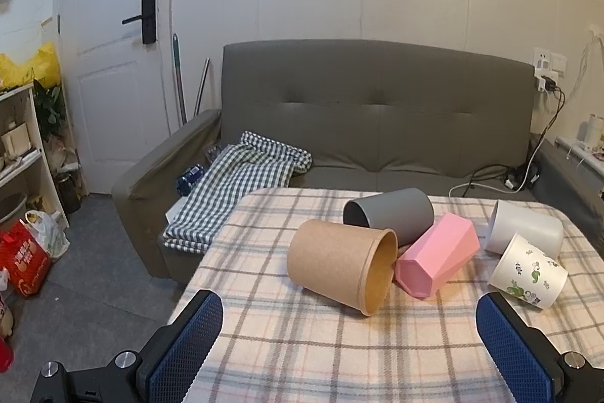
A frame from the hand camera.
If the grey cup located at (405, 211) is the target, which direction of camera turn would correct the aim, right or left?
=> right
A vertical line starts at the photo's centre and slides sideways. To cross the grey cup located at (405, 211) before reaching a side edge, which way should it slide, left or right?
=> right
